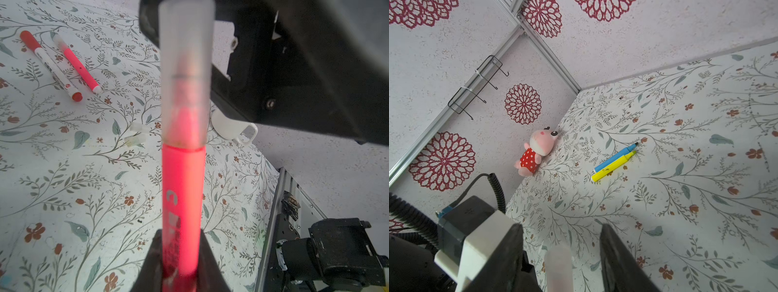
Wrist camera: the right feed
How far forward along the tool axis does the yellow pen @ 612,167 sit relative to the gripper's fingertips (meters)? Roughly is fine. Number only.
0.26
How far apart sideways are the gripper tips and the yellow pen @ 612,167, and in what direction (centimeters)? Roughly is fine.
right: 12
